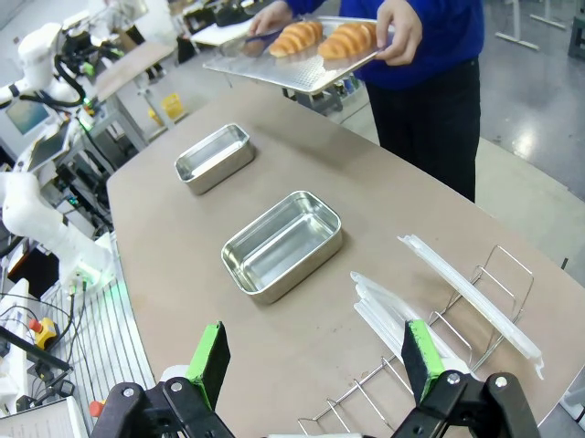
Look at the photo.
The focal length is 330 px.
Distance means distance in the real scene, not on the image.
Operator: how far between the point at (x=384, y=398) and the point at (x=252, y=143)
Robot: Approximately 68.4cm
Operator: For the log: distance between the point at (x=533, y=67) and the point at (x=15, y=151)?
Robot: Approximately 533.6cm
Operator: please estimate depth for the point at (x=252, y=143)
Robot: Approximately 84.9cm
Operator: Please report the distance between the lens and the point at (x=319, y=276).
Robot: Approximately 51.6cm
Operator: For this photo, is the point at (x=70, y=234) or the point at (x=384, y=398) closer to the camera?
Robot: The point at (x=384, y=398)
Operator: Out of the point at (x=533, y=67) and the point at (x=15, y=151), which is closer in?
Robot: The point at (x=533, y=67)
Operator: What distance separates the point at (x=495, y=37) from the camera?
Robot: Approximately 206.0cm
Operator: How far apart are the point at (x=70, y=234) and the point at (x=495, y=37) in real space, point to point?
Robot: Approximately 313.9cm
